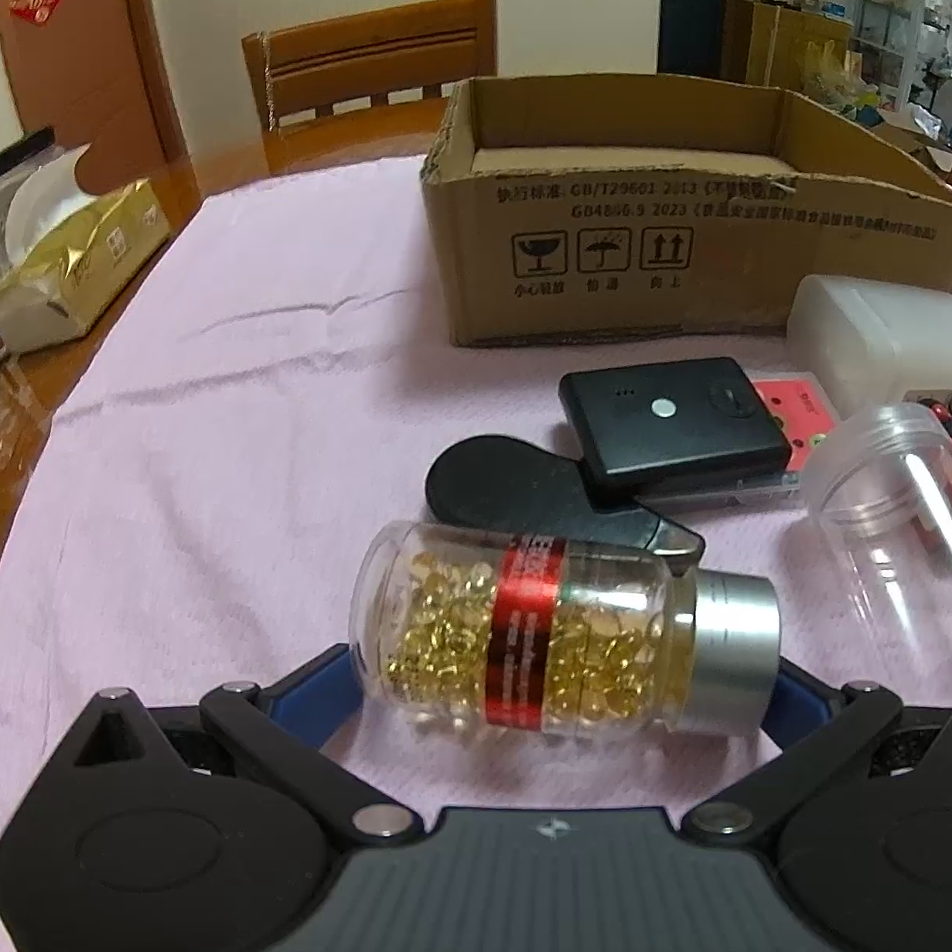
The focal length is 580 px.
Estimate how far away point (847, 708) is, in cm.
8.5
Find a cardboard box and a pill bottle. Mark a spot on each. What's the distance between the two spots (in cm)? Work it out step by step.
Cardboard box: pixel (591, 205), depth ≈ 18.3 cm
Pill bottle: pixel (544, 634), depth ≈ 11.3 cm
Offset in the image plane ≈ 13.4 cm
Depth offset = 18.3 - 11.3 = 7.0 cm
Straight-line distance = √(offset in the image plane² + depth offset²) = √(13.4² + 7.0²) = 15.1 cm
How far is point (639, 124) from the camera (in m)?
0.357
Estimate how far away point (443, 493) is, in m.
0.171
